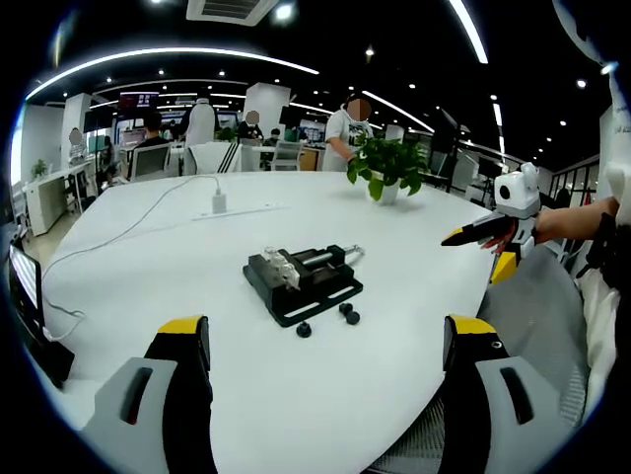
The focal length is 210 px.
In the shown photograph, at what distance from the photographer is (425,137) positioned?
5.096 meters

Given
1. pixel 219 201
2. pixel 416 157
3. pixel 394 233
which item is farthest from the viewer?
pixel 416 157

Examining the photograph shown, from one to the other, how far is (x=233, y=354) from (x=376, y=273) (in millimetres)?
277

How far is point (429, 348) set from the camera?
8.42 inches

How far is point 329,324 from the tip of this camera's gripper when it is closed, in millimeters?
143

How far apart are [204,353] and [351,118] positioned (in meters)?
1.800

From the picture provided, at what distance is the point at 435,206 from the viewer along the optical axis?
99.7 cm

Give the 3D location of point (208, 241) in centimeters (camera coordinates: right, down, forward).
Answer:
(-23.4, 2.5, 37.9)

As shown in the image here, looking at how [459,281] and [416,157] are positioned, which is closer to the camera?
[459,281]

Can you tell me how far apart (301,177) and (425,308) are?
992 mm

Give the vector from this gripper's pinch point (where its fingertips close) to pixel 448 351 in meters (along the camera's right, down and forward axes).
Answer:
(0.058, 0.002, -0.039)

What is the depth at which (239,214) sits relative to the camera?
529mm

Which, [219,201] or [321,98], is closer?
[219,201]

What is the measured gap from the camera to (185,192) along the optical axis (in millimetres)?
658

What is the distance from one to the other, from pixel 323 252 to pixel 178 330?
30.7cm

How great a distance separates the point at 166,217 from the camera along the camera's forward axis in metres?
0.442

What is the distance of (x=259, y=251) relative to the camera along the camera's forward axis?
381mm

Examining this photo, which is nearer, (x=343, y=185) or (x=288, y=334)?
(x=288, y=334)

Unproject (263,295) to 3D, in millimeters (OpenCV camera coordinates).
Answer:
(-77, 86, 254)

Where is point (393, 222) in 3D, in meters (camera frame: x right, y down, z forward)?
(0.226, -0.021, 0.642)

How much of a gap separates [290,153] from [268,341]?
3.197 metres

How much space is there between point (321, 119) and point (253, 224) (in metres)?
6.050

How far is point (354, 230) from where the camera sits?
53.8 centimetres

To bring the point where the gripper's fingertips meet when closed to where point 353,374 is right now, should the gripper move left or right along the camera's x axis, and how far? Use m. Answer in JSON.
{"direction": "right", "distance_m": 0.028}

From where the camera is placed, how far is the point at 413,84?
3.476 metres

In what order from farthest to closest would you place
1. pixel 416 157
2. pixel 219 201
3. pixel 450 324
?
pixel 416 157 → pixel 219 201 → pixel 450 324

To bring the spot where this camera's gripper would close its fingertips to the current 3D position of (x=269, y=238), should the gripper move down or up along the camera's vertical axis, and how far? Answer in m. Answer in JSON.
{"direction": "up", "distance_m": 0.039}
